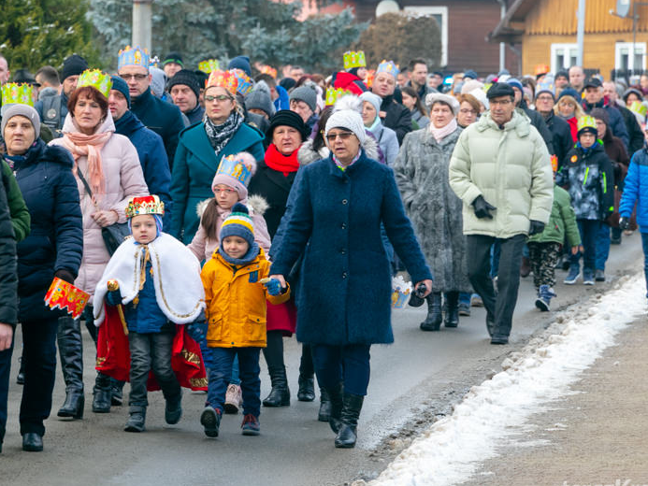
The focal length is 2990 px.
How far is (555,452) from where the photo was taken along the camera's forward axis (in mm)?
16080

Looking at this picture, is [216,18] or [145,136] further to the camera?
[216,18]

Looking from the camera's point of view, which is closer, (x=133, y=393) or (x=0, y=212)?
(x=0, y=212)

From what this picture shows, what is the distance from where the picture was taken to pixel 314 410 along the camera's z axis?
19297mm

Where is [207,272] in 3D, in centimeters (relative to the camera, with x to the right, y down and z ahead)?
(-70, 18, 1784)

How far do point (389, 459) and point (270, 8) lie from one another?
53.0 meters

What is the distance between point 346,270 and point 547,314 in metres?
11.4

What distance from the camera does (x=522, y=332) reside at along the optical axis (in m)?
25.9

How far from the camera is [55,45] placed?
36527 millimetres

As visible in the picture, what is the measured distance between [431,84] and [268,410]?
36.2 m

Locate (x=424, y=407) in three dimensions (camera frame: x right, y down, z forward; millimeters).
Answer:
(648, 1054, 19220)

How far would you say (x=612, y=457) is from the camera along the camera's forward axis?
1572 cm

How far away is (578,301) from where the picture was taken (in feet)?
99.1

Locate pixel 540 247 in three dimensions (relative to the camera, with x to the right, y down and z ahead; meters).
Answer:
(2.18, 0.04, 30.08)

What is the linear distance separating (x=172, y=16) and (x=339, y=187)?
50.7m

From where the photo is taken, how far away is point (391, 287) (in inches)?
683

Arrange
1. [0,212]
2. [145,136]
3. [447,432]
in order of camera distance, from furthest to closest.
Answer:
1. [145,136]
2. [447,432]
3. [0,212]

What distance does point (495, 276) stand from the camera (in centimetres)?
3117

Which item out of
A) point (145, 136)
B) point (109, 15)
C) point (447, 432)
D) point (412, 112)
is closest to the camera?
point (447, 432)

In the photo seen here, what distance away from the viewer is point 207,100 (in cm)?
2106

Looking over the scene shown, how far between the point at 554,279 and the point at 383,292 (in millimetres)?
12652

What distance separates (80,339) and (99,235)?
0.66 meters

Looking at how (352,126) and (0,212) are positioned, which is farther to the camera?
(352,126)
